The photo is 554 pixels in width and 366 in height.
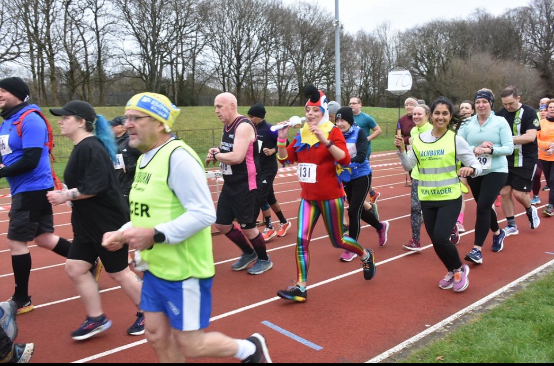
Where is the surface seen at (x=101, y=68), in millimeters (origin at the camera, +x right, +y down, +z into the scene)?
(-14723, -9597, 37344)

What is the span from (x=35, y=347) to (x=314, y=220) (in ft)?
9.11

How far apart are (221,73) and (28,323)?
157 feet

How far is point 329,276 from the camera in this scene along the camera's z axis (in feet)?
17.8

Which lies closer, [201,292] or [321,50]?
[201,292]

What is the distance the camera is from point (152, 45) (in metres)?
39.8

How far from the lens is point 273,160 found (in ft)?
22.9

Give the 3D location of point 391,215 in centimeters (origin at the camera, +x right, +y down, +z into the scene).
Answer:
(226, 65, 875)

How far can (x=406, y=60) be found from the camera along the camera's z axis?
6506 cm

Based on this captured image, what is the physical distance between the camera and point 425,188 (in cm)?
471

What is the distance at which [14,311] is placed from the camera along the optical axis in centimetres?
362

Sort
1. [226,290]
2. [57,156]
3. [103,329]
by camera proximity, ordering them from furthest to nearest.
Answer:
1. [57,156]
2. [226,290]
3. [103,329]

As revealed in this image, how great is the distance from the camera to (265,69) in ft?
173

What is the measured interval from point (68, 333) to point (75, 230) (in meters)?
1.05

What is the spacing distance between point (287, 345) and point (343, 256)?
240cm

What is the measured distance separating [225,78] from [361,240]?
46094mm

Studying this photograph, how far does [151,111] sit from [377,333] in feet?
8.94

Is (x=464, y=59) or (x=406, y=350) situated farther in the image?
(x=464, y=59)

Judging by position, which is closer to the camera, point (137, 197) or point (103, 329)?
point (137, 197)

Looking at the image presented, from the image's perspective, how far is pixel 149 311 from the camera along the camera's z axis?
8.52 ft

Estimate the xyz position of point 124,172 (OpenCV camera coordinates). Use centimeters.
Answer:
(-202, -13, 588)

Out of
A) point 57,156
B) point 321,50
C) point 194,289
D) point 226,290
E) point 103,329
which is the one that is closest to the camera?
point 194,289

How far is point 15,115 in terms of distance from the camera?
14.1 ft
